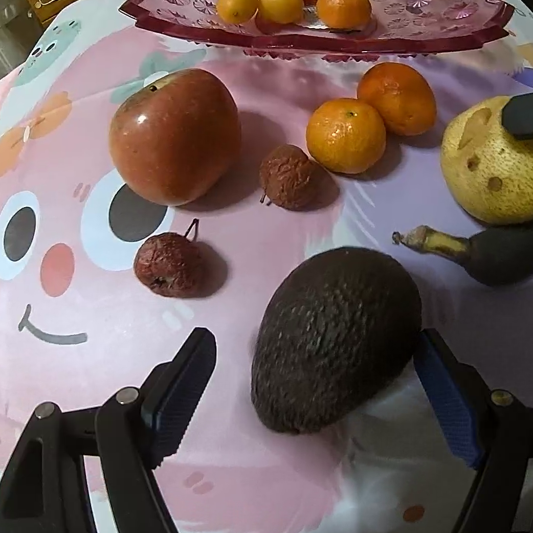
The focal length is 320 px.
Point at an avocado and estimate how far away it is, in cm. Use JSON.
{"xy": [339, 328], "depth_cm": 9.6}
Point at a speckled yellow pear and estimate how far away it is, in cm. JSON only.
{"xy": [501, 178], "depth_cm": 11.0}
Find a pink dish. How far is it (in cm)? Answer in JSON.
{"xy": [433, 0], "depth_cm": 18.3}
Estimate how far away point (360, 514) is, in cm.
12.1
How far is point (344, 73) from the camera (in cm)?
18.9
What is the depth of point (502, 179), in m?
0.110
